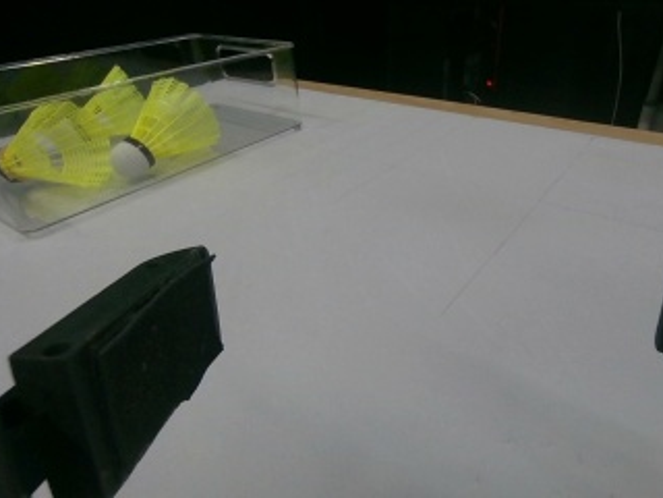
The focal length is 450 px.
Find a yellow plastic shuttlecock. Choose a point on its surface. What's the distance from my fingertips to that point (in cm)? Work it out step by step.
Where the fingertips would meet: at (434, 275), depth ≈ 11.2 cm
Yellow plastic shuttlecock: at (50, 154), depth ≈ 27.3 cm
Ahead = object depth - fingertip depth = 27.3 - 11.2 = 16.1 cm
Right of the fingertips ≈ -22.2 cm
Down from the fingertips ≈ -6.4 cm
Straight-line distance = √(ahead² + right² + down²) = √(16.1² + (-22.2)² + (-6.4)²) = 28.2 cm
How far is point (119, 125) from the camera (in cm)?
30.3
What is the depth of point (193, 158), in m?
0.361
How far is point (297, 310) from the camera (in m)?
0.219
